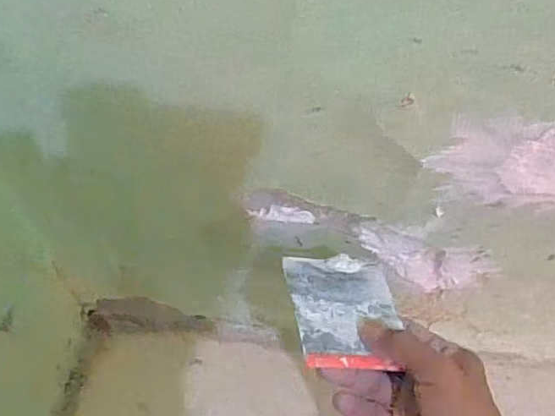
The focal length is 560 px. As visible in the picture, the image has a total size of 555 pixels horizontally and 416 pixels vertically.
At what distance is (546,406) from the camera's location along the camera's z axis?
2.050 feet

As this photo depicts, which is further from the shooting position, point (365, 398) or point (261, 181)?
point (261, 181)

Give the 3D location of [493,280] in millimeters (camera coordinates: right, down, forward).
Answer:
(194, 65, 498)

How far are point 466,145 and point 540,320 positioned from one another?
0.309 m

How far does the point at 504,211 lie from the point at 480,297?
0.499ft

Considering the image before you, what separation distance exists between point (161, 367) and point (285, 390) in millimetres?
145

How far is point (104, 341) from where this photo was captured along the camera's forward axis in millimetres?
639

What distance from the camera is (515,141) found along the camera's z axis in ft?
1.107

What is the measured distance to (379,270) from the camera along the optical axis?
0.429m

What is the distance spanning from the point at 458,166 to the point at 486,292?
202mm

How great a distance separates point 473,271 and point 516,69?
23.7 centimetres

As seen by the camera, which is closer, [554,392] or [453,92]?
[453,92]

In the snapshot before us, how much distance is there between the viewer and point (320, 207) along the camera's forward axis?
432 mm

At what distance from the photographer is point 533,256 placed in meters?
0.460

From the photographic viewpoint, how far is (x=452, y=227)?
43.3 cm

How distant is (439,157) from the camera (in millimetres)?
357

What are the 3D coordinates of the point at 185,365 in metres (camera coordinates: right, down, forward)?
(-0.105, 0.181, 0.632)

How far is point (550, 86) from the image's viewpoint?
0.301 meters

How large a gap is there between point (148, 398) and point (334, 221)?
12.86 inches

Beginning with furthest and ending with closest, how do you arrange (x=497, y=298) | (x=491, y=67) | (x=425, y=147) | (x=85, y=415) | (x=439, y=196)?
(x=85, y=415)
(x=497, y=298)
(x=439, y=196)
(x=425, y=147)
(x=491, y=67)

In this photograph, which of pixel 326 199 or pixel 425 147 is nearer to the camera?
pixel 425 147

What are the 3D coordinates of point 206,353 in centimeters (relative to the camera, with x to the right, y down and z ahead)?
(-8.1, 16.7, 63.6)

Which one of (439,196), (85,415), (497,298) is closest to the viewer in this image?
(439,196)
